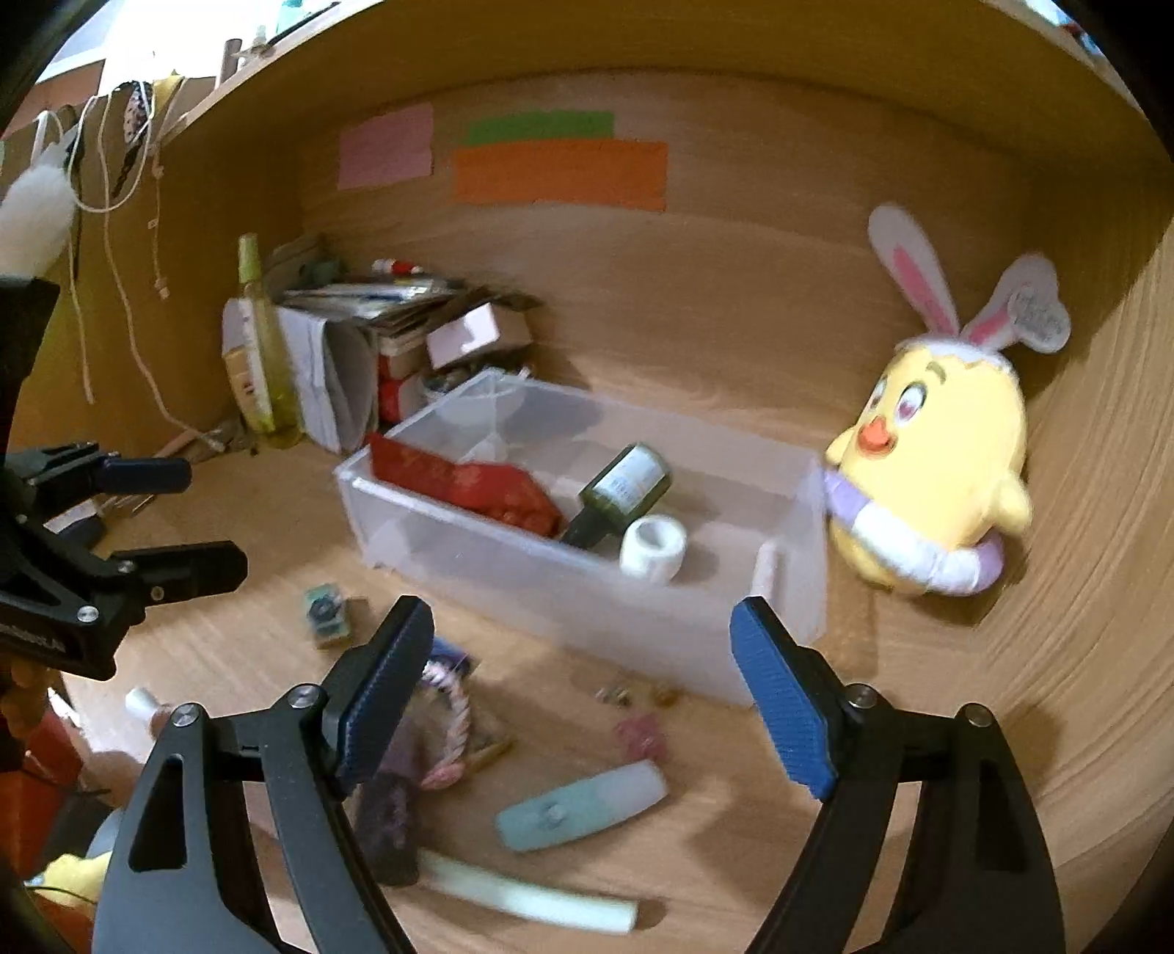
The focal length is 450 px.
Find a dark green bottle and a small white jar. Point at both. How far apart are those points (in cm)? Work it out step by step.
Dark green bottle: at (624, 489), depth ~ 28.6 cm
Small white jar: at (653, 547), depth ~ 28.6 cm
Difference across the image ~ 4.2 cm
Depth difference = 28.6 - 28.6 = 0.0 cm
Total distance = sqrt(difference across the image**2 + depth difference**2) = sqrt(4.2**2 + 0.0**2) = 4.2 cm
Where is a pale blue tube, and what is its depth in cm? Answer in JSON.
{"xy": [579, 808], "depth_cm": 15.5}
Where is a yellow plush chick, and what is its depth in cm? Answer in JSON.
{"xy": [932, 469], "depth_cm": 20.5}
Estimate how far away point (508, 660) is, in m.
0.232
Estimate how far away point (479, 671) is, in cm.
22.4
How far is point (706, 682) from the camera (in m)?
0.207
